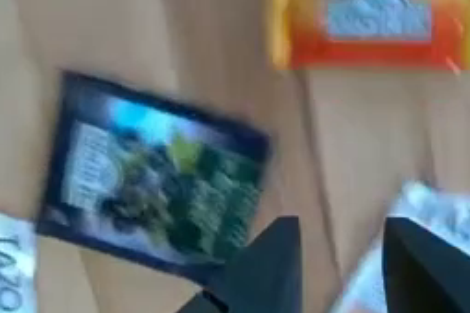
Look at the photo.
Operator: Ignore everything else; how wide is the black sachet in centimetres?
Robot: 7.5 cm
